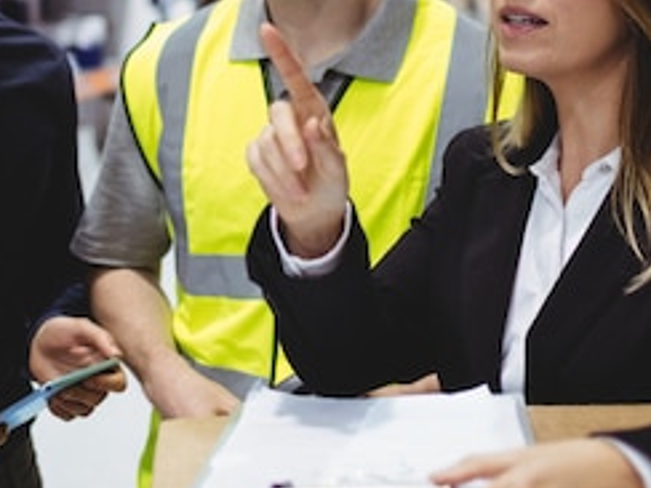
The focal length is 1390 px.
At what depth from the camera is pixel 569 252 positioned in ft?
5.31

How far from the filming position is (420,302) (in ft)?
5.79

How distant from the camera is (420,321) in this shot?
177cm

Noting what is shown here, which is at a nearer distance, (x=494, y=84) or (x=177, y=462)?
(x=177, y=462)

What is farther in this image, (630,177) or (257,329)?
(257,329)

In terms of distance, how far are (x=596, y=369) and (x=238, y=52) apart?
91 cm

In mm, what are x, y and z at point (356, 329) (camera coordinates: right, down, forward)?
(34, 98, 1656)

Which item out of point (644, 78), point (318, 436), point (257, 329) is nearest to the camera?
point (318, 436)

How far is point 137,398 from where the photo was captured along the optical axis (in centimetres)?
444

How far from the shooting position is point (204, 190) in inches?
85.4

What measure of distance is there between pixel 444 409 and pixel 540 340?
189 mm

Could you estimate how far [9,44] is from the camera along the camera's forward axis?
7.74 feet

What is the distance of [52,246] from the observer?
243cm

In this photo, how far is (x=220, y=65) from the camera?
2230 mm

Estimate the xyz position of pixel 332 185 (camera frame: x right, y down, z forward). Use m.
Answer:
(0.01, -0.07, 1.57)

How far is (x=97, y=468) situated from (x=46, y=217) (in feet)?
5.46

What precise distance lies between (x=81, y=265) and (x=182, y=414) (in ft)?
1.49

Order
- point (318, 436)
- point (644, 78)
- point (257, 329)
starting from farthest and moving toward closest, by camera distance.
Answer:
point (257, 329)
point (644, 78)
point (318, 436)

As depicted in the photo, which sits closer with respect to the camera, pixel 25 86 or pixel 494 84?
pixel 494 84

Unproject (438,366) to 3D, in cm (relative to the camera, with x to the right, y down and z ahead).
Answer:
(14, 15, 178)

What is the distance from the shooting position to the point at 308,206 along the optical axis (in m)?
1.57

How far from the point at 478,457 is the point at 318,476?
142mm

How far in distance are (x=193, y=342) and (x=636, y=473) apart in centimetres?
108
